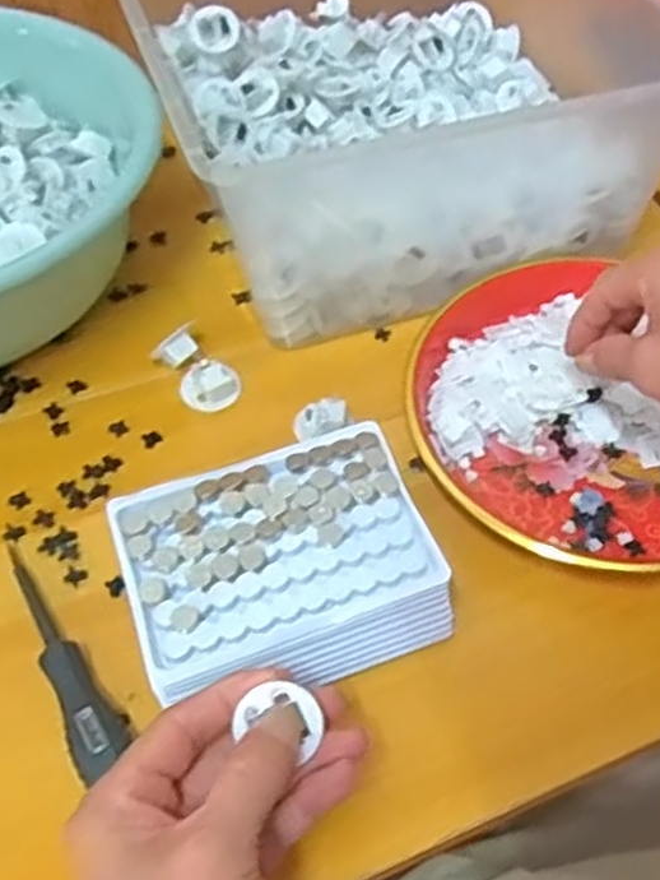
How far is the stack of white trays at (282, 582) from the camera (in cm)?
41.9
